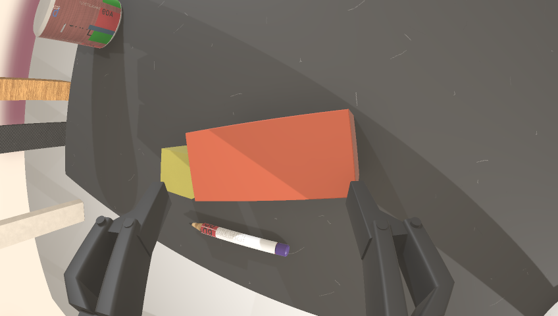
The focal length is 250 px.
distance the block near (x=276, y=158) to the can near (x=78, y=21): 0.291 metres
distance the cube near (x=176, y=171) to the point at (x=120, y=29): 0.227 metres
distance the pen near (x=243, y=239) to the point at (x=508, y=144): 0.242 metres
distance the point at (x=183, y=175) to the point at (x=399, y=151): 0.171 metres
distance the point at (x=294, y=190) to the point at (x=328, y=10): 0.147 metres
